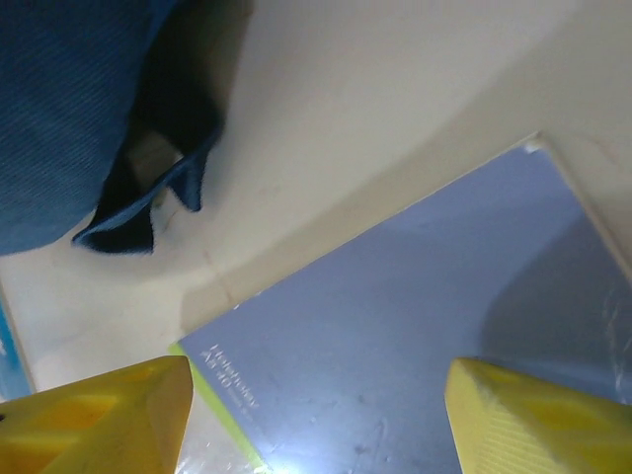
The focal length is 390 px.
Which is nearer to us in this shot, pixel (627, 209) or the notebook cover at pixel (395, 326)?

pixel (627, 209)

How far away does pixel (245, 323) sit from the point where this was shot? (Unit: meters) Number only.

0.132

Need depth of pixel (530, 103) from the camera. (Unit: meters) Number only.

0.071

